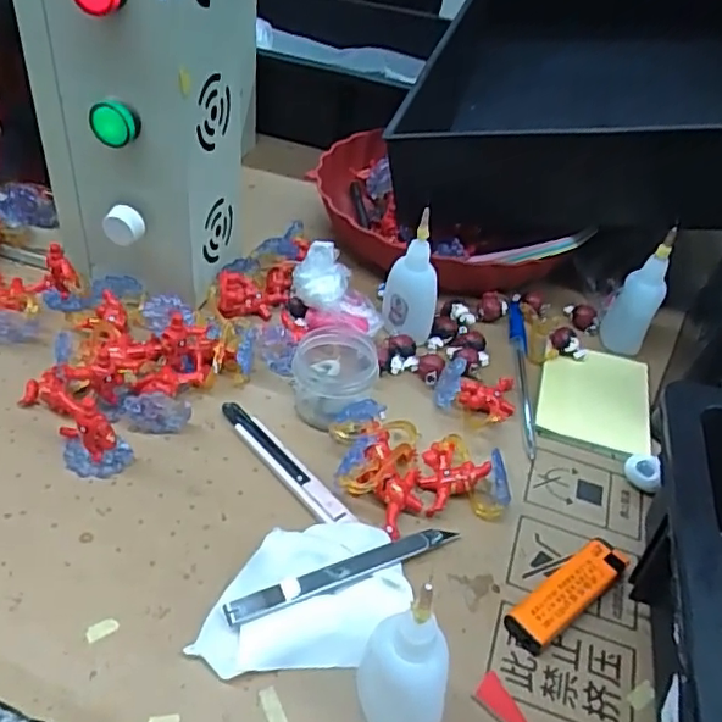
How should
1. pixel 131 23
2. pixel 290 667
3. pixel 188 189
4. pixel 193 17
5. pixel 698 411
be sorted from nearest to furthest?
pixel 290 667 → pixel 698 411 → pixel 131 23 → pixel 193 17 → pixel 188 189

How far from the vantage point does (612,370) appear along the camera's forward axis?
1.726 feet

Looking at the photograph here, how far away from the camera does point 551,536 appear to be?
404 mm

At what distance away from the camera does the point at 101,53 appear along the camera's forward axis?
42.0 cm

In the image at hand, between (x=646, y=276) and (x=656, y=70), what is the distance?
0.439 metres

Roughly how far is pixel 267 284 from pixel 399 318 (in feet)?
0.367

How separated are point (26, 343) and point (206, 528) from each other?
0.684 ft

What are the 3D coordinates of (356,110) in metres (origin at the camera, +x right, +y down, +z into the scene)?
(-0.005, -0.277, 0.760)

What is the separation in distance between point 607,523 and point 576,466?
0.146 ft

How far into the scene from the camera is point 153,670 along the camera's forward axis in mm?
317

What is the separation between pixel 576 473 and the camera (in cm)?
44.4

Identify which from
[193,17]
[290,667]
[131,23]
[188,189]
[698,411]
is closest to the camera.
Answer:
[290,667]

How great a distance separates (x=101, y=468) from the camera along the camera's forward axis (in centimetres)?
40.1

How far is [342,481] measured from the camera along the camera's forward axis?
15.33 inches

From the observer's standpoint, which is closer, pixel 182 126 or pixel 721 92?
pixel 182 126

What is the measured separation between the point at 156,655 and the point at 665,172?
47.2 centimetres

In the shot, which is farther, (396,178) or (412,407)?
(396,178)

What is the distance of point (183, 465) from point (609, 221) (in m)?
0.387

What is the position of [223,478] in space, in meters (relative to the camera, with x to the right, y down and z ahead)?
(-0.081, 0.070, 0.408)

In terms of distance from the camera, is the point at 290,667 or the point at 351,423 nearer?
the point at 290,667

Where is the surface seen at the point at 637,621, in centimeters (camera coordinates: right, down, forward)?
(14.8, 13.9, 36.7)

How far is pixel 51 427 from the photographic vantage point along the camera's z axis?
426 millimetres

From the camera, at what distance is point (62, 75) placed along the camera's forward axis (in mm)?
450
